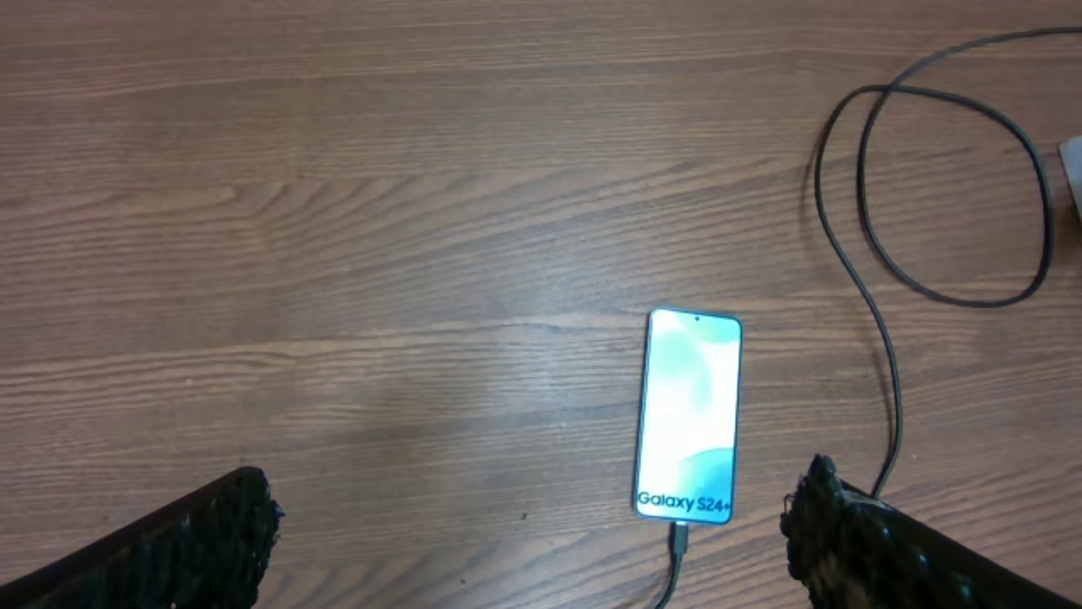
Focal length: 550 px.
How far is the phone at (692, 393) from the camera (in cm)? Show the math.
True size: about 15.6 cm
Endpoints: (681, 520), (699, 314)
Apparent size = sqrt((699 - 681)^2 + (520 - 314)^2) = 207 px
Depth = focal length * true size / apparent size = 550 * 15.6 / 207 = 41.4 cm
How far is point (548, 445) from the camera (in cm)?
41.2
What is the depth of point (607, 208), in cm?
44.9
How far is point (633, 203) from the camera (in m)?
0.452
